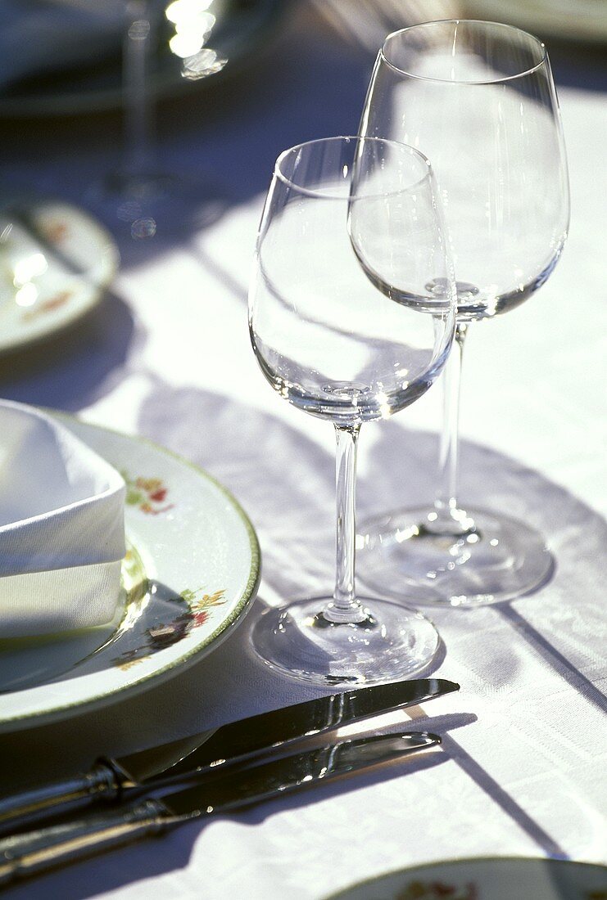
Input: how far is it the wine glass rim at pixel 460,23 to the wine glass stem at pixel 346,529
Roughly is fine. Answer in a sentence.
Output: The wine glass stem at pixel 346,529 lies at a distance from the wine glass rim at pixel 460,23 of about 21 cm.
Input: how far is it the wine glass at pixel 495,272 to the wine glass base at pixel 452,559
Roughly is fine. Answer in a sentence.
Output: The wine glass base at pixel 452,559 lies at a distance from the wine glass at pixel 495,272 of about 12 cm.
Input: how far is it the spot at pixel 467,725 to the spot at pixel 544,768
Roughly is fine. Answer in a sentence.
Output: The spot at pixel 544,768 lies at a distance from the spot at pixel 467,725 of about 3 cm.
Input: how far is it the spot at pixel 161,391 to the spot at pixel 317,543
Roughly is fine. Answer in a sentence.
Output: The spot at pixel 317,543 lies at a distance from the spot at pixel 161,391 of about 14 cm.
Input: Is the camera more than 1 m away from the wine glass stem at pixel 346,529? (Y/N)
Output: N
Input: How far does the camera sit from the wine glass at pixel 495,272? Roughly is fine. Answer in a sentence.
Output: In this image, the depth of the wine glass at pixel 495,272 is roughly 68 cm.
